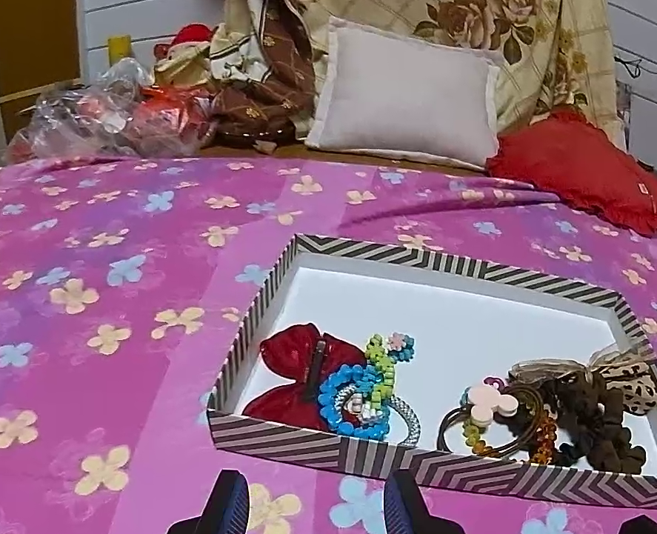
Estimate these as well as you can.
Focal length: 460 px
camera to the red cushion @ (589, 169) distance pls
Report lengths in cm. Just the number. 72.5
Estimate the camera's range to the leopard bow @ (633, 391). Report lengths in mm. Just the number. 281
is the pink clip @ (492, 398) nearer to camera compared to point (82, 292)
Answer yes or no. Yes
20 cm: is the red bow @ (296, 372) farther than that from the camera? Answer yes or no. Yes
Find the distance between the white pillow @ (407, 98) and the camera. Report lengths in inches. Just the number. 36.3
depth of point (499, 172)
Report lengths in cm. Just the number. 84.1
